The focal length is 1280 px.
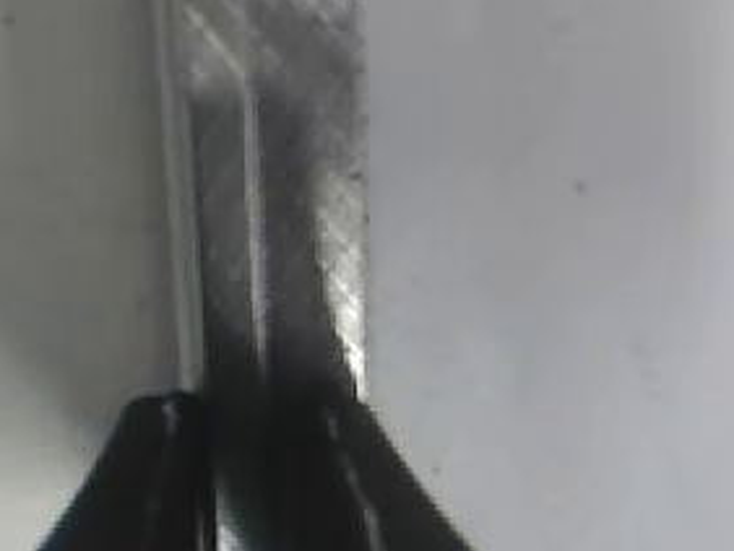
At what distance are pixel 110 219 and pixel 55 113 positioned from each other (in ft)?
0.035

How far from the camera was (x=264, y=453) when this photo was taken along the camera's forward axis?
0.117 metres

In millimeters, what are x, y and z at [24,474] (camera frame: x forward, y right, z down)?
(120, -32, 19)

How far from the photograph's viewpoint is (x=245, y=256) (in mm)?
108

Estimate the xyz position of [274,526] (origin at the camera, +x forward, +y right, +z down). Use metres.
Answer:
(0.121, -0.009, 0.023)

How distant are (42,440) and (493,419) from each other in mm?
43

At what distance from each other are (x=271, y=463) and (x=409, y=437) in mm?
15

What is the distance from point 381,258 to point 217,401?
0.063ft

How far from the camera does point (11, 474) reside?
0.391 feet

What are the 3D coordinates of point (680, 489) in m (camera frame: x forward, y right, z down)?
(0.136, 0.031, 0.021)

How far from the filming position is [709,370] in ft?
0.427

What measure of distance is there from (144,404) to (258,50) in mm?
34

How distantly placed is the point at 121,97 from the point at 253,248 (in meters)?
0.017

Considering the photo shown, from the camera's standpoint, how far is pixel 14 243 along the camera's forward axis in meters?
0.108

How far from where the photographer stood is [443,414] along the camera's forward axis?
0.125 m

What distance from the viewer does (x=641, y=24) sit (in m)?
0.112

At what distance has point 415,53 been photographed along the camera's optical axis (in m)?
0.108

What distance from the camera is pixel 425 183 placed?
4.45 inches
